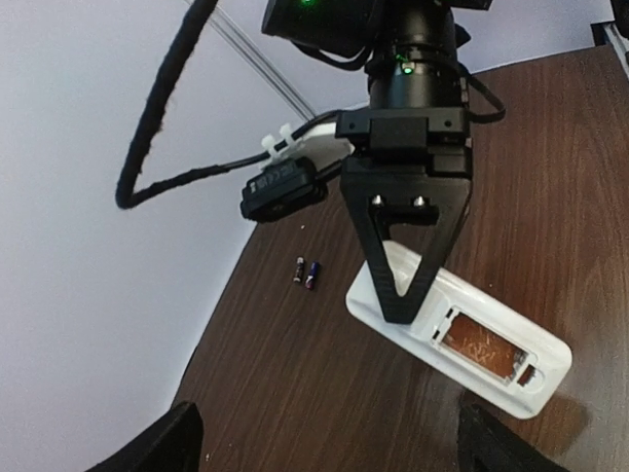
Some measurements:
Please report the distance between the lens and the spot at pixel [169, 22]. I need it in centimetres. Format: JSON
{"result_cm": 65.5}
Next, the distance between the spot at pixel [261, 343] and the spot at pixel [153, 59]. I need it in centimetres. Format: JSON
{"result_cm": 62.3}
Work out how far the spot at pixel [560, 39] is from the camera's viewpoint. I need it in centimetres. Format: JSON
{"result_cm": 43.3}
How much distance separates the camera from the spot at pixel [356, 104], in centimetres? Format: JSON
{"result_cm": 83.5}
Find the depth of the spot at pixel [153, 59]. I need it in centimetres. Format: JSON
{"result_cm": 63.3}
From where this photo was taken, how far away is the spot at pixel [261, 343], in centimetres? Format: JSON
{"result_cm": 50.2}
Can you tell if the spot at pixel [279, 317] is closer to the camera than the spot at pixel [239, 17]? Format: JSON
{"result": true}
